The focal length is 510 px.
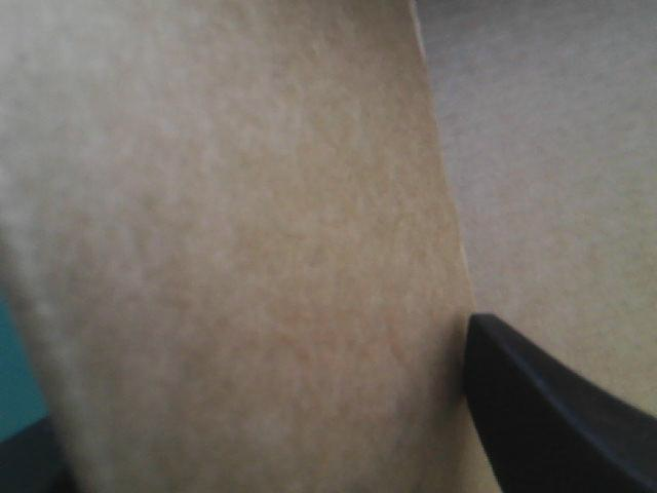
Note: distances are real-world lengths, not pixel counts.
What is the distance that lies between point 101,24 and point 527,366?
8.3cm

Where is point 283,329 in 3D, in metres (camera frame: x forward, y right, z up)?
(0.066, -0.005, -0.014)

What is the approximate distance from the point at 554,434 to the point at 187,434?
0.056m

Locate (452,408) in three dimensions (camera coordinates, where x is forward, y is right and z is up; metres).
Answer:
(0.116, 0.029, -0.043)

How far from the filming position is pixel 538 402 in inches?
3.28

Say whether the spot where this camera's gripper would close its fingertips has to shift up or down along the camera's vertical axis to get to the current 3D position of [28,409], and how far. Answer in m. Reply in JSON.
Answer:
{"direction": "down", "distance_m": 0.080}

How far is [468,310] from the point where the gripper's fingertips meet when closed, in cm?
4.7

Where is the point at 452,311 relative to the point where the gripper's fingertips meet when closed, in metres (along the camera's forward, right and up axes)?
(0.011, 0.031, 0.008)

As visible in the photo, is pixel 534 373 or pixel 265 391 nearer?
pixel 265 391

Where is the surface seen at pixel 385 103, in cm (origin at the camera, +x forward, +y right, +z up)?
(11.3, 1.4, 2.6)

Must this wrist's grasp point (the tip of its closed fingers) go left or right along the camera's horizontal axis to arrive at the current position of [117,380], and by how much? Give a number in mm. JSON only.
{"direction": "left", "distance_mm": 20}

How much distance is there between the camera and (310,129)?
8.0 centimetres

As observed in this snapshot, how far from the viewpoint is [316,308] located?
73 mm

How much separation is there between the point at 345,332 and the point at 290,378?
0.052 feet

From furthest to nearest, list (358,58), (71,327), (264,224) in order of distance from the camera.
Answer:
(358,58) > (264,224) > (71,327)

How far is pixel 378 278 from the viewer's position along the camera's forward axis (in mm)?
93

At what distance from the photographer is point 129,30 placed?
53 millimetres

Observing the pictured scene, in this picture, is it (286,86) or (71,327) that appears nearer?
(71,327)

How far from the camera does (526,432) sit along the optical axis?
0.289 feet

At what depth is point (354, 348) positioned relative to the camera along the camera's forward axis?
0.265ft

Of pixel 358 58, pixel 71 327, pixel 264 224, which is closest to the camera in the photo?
pixel 71 327

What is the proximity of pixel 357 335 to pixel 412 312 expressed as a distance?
26 millimetres

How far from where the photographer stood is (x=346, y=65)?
3.83 inches

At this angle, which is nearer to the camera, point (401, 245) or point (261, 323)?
point (261, 323)

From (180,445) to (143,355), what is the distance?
0.033ft

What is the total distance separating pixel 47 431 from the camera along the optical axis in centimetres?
7.6
